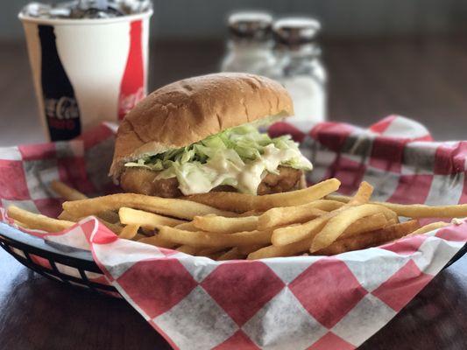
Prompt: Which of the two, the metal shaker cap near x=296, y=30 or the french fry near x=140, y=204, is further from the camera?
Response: The metal shaker cap.

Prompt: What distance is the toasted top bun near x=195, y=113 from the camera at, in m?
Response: 0.62 metres.

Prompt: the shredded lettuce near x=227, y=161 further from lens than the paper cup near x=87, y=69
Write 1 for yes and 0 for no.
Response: 0

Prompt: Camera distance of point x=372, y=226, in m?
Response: 0.58 metres.

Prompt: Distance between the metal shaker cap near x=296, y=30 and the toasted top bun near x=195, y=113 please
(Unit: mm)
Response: 296 millimetres.

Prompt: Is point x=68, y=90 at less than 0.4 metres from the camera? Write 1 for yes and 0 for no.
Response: 0

